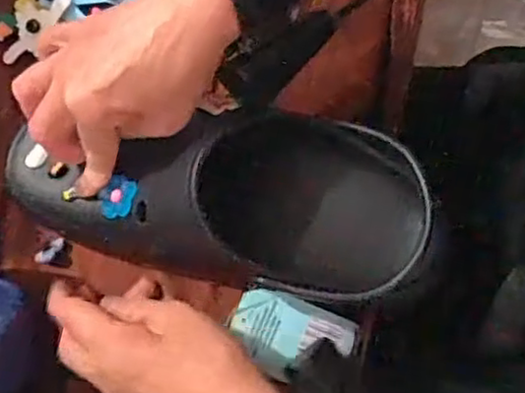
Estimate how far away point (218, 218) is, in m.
0.374
